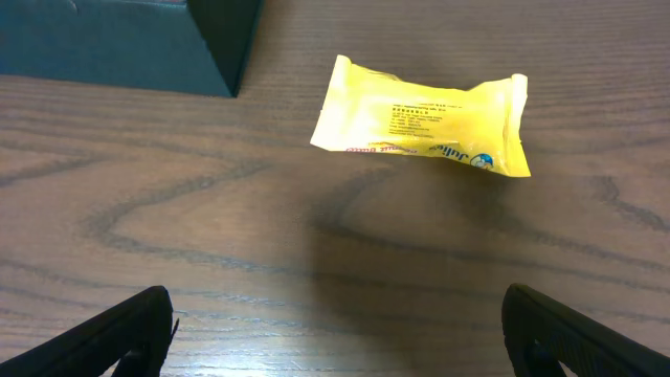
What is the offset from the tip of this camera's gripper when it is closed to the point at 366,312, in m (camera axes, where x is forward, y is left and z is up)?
(0.093, -0.020, -0.034)

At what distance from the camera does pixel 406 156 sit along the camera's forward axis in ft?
0.714

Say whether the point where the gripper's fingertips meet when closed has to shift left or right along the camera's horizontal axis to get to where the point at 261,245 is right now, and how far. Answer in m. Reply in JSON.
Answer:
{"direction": "left", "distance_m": 0.042}

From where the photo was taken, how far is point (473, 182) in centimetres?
21.1

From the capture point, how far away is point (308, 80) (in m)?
0.238

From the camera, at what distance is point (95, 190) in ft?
0.702

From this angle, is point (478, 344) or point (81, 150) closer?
point (478, 344)

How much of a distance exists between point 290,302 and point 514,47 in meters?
0.234

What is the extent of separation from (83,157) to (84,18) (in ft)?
0.296

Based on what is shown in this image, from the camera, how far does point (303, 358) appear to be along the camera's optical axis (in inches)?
7.10

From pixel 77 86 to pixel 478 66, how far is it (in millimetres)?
286

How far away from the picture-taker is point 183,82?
0.731ft

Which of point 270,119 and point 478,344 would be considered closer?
point 478,344

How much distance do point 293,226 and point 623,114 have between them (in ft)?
0.756

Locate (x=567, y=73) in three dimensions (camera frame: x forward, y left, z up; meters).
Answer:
(0.236, -0.166, 0.080)

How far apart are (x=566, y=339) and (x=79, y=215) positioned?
9.78 inches

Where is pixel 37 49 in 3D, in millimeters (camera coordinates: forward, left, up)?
(207, 181, 85)

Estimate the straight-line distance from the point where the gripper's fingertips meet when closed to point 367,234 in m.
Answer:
0.109

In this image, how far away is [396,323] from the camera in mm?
185

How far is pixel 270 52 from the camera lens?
247 millimetres

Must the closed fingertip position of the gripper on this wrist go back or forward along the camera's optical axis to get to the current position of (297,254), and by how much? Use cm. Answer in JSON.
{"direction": "forward", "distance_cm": 10.4}

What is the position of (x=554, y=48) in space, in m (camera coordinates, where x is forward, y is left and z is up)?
(0.244, -0.161, 0.100)

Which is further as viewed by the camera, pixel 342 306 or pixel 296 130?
pixel 296 130

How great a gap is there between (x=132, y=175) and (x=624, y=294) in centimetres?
30.0

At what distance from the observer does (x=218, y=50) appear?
0.658 ft
